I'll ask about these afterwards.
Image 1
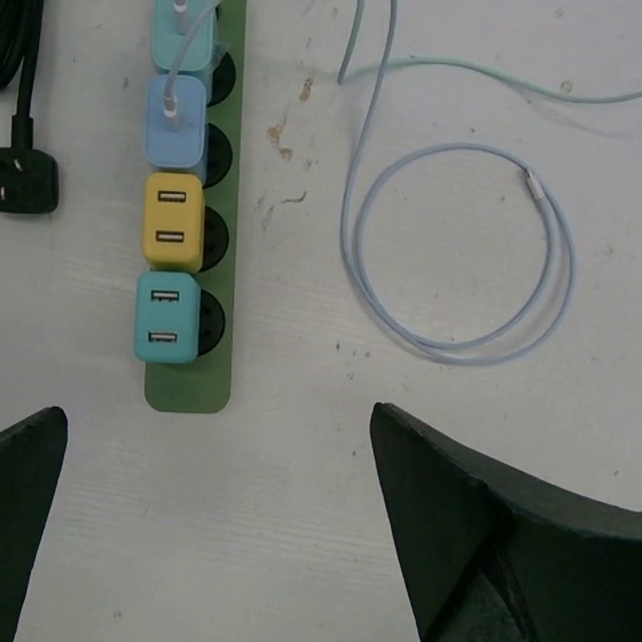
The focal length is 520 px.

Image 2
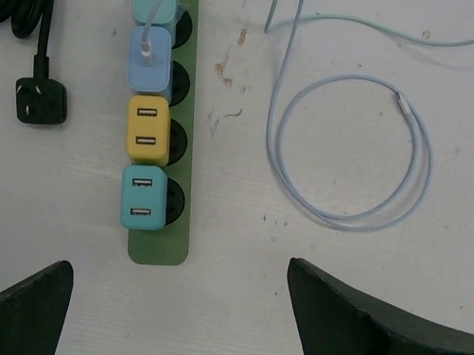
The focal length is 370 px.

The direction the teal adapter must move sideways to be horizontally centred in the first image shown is right.
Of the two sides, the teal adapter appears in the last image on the left.
